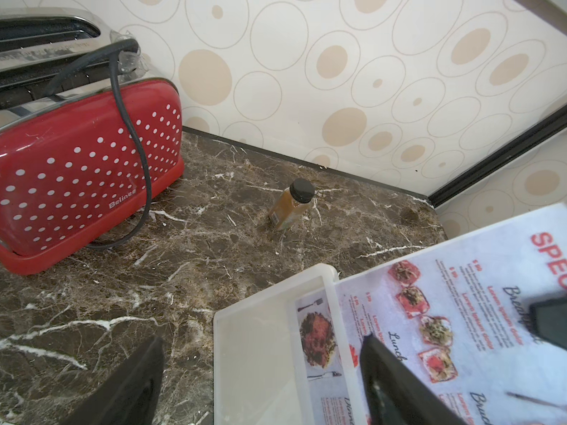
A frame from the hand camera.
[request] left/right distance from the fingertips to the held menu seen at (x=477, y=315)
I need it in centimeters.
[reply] Something like 11.8 centimeters to the right.
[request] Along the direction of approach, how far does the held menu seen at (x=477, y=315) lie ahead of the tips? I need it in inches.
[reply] Around 1.2 inches to go.
